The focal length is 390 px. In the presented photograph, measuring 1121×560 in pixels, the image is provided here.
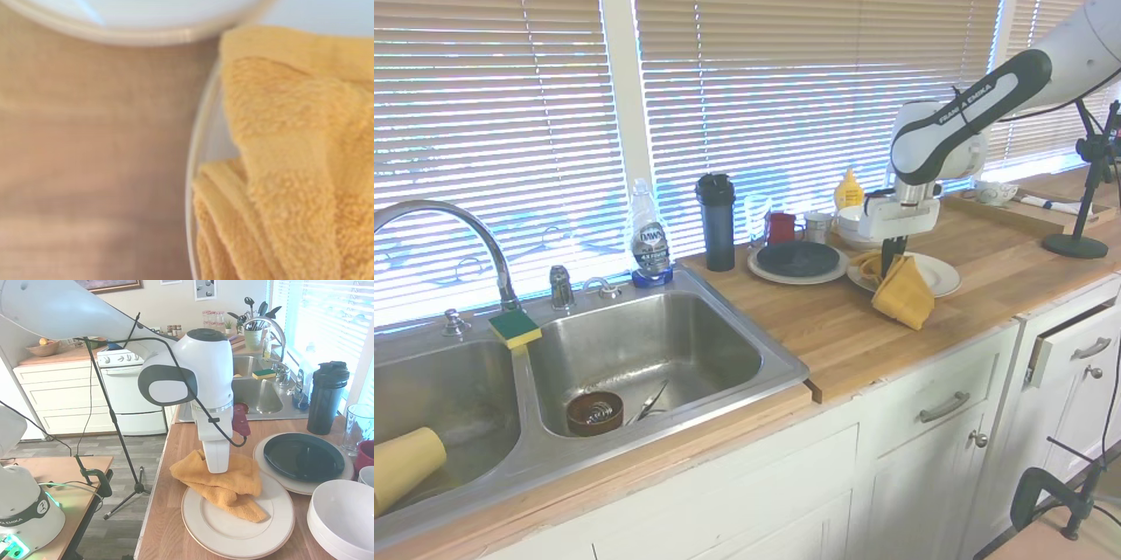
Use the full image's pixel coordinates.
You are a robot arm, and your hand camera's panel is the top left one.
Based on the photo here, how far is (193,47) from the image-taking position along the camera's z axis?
0.201m

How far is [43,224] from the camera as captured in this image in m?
0.202

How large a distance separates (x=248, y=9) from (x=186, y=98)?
2.07 inches

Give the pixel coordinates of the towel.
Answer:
(295, 176)

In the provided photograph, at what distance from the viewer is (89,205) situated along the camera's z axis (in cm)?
20.1

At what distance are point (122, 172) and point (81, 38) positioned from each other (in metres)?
0.071

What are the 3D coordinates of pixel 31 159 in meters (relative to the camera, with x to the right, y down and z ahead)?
(-0.079, 0.010, 0.204)

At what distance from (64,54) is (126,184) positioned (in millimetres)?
73

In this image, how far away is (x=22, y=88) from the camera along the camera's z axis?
205mm

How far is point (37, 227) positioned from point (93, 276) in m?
0.037

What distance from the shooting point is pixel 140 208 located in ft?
0.656

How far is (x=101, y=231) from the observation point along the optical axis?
20.1 centimetres

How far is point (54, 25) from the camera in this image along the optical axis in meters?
0.200

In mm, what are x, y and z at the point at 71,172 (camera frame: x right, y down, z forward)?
(-59, 16, 202)

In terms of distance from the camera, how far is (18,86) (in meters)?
0.205
